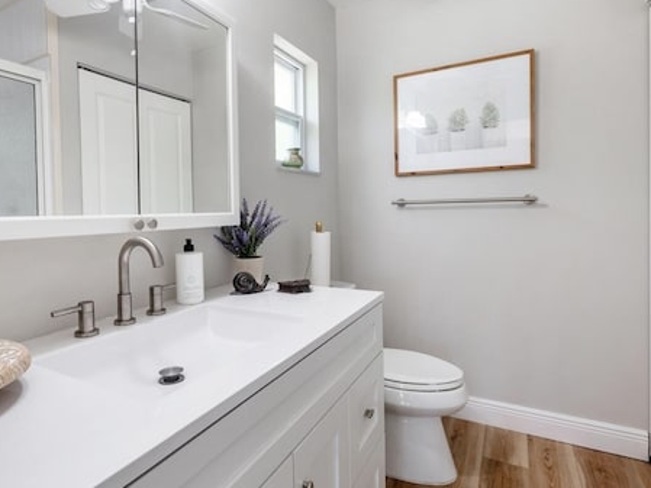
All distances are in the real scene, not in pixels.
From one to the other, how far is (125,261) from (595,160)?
2.09 meters

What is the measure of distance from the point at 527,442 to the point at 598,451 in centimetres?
30

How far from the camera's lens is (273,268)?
6.22 ft

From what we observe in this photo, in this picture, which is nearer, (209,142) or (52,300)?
(52,300)

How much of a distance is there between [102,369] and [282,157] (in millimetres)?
1469

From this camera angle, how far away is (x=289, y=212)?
2042mm

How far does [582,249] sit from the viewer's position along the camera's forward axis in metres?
2.10

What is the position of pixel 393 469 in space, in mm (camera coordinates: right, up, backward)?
(292, -1005, -1829)

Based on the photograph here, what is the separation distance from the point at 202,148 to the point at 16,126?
2.06ft

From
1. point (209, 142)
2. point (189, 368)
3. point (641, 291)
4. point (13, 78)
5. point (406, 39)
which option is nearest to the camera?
point (13, 78)

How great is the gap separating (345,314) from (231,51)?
1033 mm

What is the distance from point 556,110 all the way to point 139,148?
1941 mm

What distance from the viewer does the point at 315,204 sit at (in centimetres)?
232

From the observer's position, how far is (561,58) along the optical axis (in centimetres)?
210

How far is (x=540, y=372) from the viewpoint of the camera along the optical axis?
7.20ft

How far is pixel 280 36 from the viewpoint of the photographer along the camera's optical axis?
1.97m

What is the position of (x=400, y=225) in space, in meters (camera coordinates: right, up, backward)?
(0.43, 0.11, -2.45)

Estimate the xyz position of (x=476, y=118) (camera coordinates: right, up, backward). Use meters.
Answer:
(0.77, 0.65, -2.24)

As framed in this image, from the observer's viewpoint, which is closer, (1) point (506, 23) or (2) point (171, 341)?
(2) point (171, 341)

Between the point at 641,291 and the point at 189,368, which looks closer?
the point at 189,368

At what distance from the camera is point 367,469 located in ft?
4.23

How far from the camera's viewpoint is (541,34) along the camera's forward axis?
2.13 m

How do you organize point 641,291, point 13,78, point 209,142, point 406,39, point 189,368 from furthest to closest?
point 406,39, point 641,291, point 209,142, point 189,368, point 13,78
